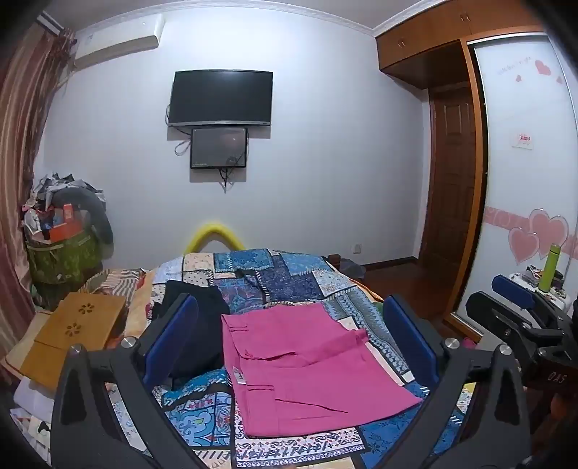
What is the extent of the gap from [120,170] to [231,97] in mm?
993

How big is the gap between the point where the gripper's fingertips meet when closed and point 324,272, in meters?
0.74

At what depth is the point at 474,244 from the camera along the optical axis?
3.427 feet

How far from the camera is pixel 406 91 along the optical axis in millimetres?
1774

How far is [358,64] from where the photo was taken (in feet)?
5.12

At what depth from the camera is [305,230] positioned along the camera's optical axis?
1.84m

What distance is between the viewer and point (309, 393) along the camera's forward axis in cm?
30.5

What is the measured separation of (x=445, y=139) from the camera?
5.659 feet

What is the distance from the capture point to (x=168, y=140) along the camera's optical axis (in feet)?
4.37

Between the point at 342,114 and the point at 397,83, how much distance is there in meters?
0.87

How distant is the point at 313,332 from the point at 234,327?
0.689 feet

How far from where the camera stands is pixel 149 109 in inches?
47.69

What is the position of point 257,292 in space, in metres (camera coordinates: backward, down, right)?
(-0.792, 0.222, -0.123)

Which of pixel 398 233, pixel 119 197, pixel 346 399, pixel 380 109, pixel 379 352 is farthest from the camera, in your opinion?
pixel 398 233

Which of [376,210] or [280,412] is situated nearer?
[280,412]

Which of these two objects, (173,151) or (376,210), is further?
(376,210)

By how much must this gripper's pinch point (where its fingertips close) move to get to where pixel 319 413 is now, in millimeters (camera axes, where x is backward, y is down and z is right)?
(-113, 231, 43)

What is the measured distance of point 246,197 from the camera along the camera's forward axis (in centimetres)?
162.4

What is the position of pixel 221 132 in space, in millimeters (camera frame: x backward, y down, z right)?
(-1368, -693, -476)

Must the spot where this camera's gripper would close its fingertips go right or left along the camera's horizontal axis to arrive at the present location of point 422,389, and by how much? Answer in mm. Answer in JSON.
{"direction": "right", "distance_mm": 266}

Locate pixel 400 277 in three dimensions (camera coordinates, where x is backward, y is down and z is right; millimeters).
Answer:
(-2022, 451, 1109)

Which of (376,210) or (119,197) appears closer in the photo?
(119,197)

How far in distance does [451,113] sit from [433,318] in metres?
1.95

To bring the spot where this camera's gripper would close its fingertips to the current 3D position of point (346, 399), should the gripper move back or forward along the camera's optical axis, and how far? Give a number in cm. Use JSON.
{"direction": "forward", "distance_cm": 16.3}

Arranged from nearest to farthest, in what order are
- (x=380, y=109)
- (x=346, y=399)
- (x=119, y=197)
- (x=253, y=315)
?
(x=346, y=399) < (x=253, y=315) < (x=119, y=197) < (x=380, y=109)

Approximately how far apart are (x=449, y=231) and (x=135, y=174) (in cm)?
281.9

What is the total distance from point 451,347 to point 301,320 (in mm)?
569
